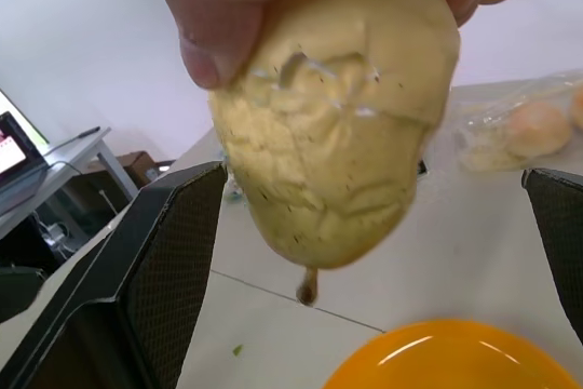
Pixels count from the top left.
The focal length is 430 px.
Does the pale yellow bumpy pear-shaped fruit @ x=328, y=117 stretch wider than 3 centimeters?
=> yes
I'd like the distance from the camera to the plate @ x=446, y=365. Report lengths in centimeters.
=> 30.2
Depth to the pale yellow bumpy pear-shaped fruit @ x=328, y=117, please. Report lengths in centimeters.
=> 8.3
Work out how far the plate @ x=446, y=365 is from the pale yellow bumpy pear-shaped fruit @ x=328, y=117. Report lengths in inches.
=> 11.3
